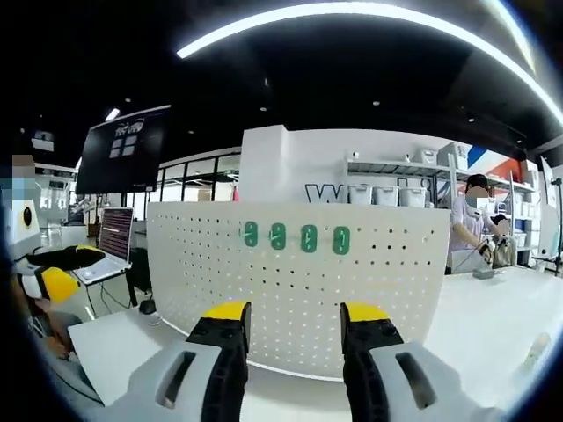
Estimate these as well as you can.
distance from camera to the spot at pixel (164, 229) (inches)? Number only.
15.5
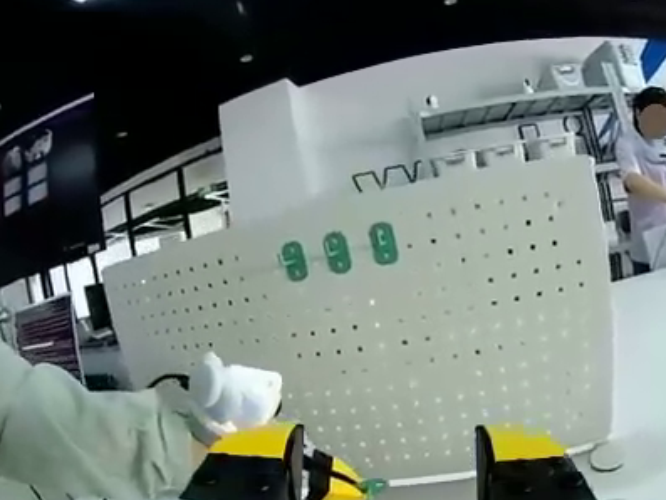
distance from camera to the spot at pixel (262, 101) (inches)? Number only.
114.3
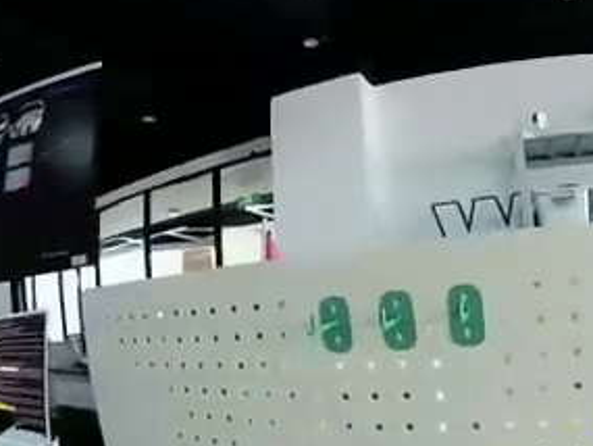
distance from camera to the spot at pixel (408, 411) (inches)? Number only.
11.9
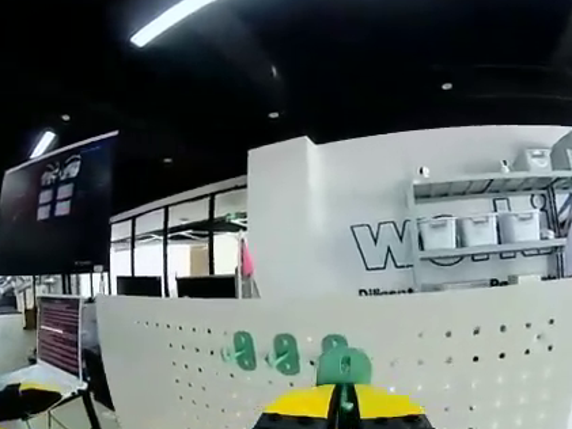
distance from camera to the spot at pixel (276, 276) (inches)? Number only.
110.2
